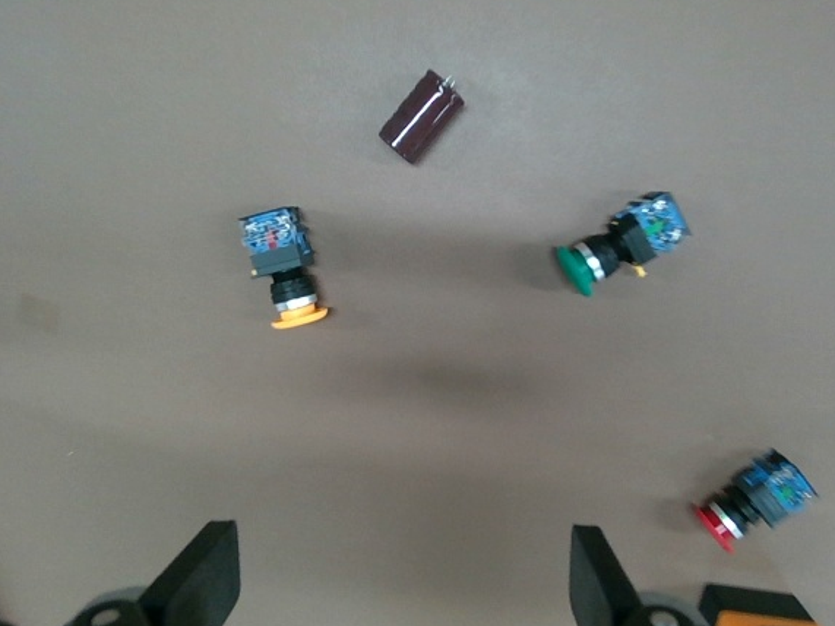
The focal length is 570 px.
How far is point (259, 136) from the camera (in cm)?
37.6
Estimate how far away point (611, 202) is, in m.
0.378
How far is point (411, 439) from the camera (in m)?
0.433
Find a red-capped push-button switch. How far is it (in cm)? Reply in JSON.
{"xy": [753, 499], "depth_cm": 40.7}
